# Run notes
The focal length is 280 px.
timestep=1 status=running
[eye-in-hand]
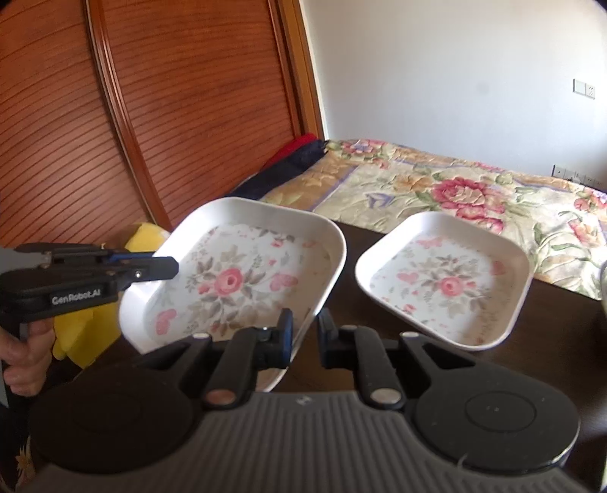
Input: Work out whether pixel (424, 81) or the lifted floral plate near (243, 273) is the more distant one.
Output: pixel (424, 81)
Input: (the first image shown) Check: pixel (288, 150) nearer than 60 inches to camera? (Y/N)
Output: Y
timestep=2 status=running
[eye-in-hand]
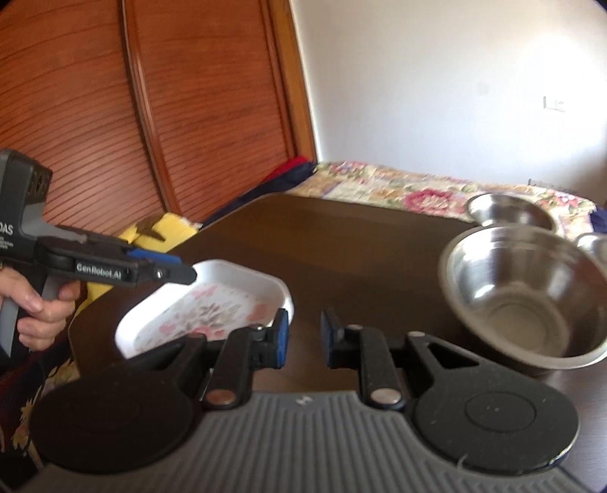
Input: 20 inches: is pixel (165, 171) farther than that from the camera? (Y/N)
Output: Y
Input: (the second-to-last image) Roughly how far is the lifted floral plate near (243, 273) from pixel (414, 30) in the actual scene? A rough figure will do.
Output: about 74 inches
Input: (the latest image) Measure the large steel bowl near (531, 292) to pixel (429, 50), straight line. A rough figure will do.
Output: about 75 inches
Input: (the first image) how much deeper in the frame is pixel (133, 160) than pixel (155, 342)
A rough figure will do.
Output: about 18 inches
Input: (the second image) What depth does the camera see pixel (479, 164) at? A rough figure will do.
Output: about 64 inches
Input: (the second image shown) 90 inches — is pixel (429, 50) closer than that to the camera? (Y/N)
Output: Y
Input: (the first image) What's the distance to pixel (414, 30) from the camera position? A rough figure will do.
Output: about 49 inches
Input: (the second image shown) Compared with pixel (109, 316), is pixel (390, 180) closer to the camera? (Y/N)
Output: N
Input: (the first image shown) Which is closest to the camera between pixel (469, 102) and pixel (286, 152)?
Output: pixel (286, 152)
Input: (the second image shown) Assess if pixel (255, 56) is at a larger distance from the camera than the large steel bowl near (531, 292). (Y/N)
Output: Y
